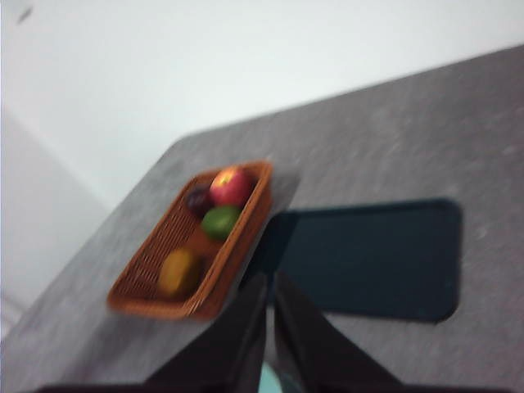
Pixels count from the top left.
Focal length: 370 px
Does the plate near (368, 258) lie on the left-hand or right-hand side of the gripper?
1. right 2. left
1.
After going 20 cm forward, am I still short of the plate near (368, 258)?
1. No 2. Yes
2.
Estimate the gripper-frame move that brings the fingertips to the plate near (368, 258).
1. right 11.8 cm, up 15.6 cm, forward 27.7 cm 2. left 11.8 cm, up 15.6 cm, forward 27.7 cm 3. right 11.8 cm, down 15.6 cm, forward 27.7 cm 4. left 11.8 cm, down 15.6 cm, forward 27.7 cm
3.
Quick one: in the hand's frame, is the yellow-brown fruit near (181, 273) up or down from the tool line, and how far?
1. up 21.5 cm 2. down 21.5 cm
2.
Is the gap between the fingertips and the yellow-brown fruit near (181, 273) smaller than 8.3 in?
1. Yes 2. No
2.
